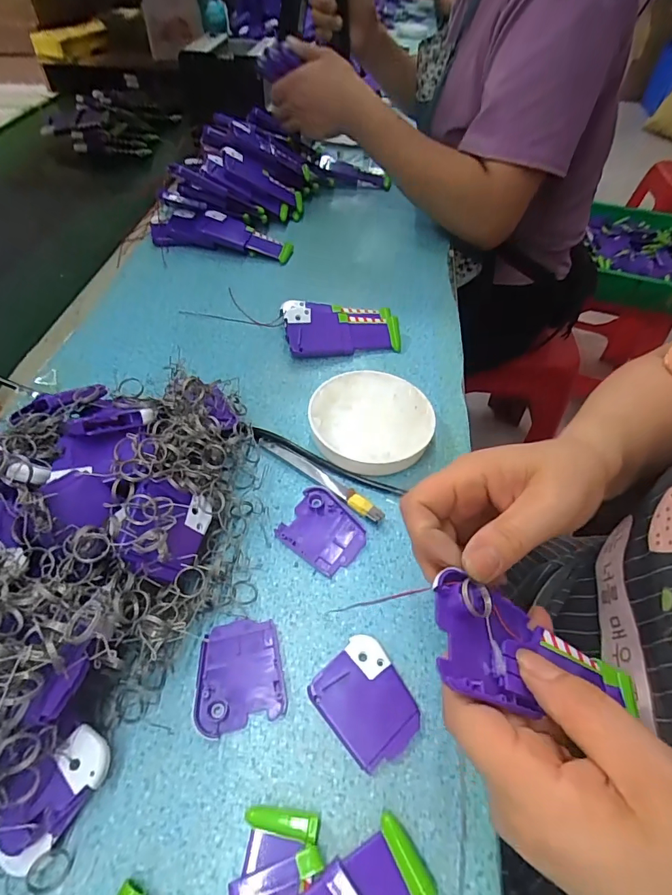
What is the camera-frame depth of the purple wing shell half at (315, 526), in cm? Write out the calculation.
Opposite edges: (294, 509), (356, 558)
True size across the view ≈ 6.0 cm
Size in the image = sqrt((356 - 294)^2 + (558 - 509)^2) = 79 px
Focal length ≈ 450 px
Depth = focal length * true size / size in the image = 450 * 6.0 / 79 = 34.2 cm
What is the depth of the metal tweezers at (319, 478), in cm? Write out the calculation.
Opposite edges: (256, 433), (381, 520)
True size across the view ≈ 12.5 cm
Size in the image = sqrt((381 - 256)^2 + (520 - 433)^2) = 152 px
Depth = focal length * true size / size in the image = 450 * 12.5 / 152 = 37.0 cm
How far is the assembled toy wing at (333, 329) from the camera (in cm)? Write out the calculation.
Opposite edges: (284, 329), (399, 329)
True size across the view ≈ 12.3 cm
Size in the image = 399 - 284 = 115 px
Depth = focal length * true size / size in the image = 450 * 12.3 / 115 = 48.1 cm
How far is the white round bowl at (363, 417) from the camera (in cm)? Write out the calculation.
Opposite edges: (308, 421), (435, 421)
True size across the view ≈ 11.2 cm
Size in the image = 435 - 308 = 127 px
Depth = focal length * true size / size in the image = 450 * 11.2 / 127 = 39.7 cm
